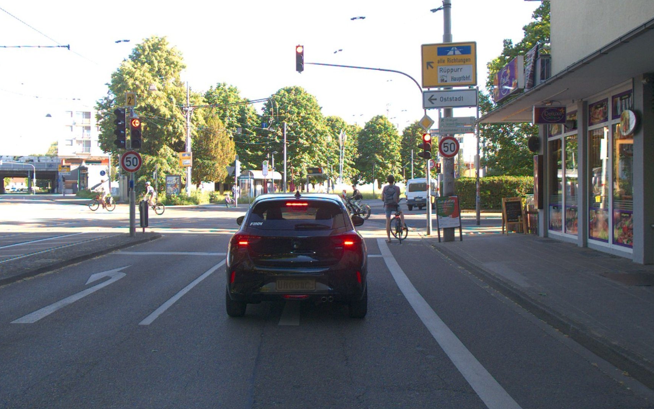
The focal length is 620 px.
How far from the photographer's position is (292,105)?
74414 millimetres

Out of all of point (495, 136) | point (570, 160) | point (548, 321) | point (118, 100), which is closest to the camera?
point (548, 321)

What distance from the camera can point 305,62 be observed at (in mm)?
20766

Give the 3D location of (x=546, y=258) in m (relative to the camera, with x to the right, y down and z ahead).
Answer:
(4.20, 0.99, 11.86)

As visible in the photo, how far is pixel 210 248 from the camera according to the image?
1535 centimetres

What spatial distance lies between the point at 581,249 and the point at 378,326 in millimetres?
7849

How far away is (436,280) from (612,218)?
15.1 ft

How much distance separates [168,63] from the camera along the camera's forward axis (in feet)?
200

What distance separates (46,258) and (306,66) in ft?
37.2

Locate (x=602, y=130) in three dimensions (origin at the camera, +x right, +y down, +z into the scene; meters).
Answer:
(6.10, -1.57, 13.64)

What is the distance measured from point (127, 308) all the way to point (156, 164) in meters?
52.9

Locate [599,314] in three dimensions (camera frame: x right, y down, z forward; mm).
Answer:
(3066, 1179, 6988)

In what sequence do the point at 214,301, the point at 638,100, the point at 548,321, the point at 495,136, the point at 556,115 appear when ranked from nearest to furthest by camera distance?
the point at 548,321, the point at 214,301, the point at 638,100, the point at 556,115, the point at 495,136

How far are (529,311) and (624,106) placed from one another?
590 centimetres

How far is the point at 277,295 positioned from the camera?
22.8ft

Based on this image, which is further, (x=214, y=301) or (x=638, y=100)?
(x=638, y=100)

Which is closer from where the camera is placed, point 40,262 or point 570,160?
point 40,262

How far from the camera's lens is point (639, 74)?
1087 centimetres

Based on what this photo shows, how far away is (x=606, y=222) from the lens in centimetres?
1290

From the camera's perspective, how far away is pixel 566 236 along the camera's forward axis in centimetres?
1546

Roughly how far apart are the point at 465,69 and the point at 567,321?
1164 centimetres

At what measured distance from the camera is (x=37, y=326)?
6.72m

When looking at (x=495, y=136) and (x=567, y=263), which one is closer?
(x=567, y=263)
